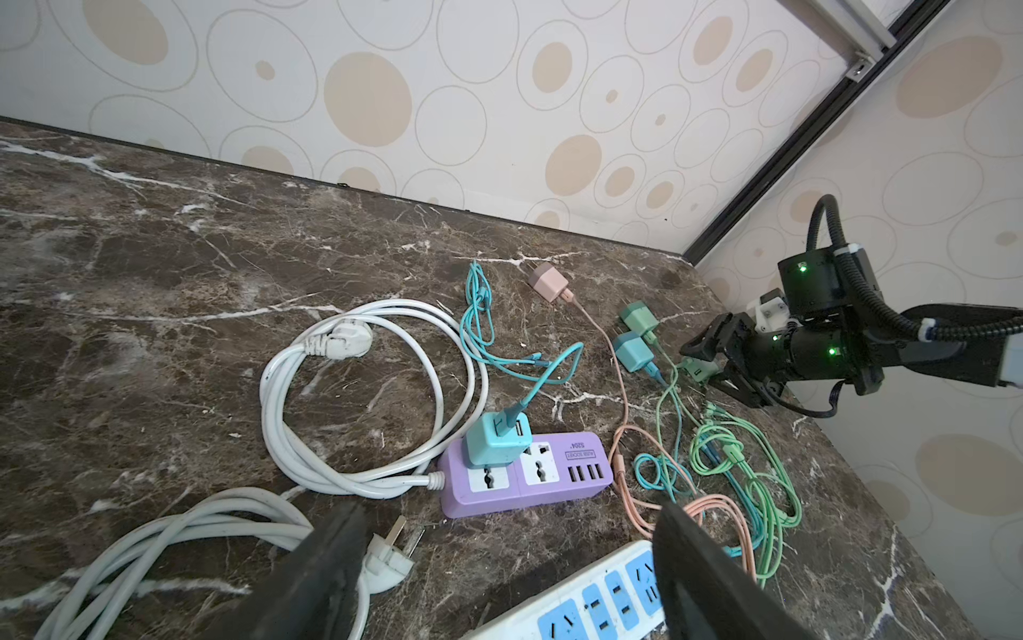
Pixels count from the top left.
true width of the teal rectangular plastic plug at x=498, y=441:
0.051 m
depth order the purple plastic power strip at x=562, y=470 vs the white-and-blue power strip at x=605, y=603 - farther:
the purple plastic power strip
range the white-and-blue power strip at x=605, y=603 to the teal rectangular plastic plug at x=498, y=441:
0.140 m
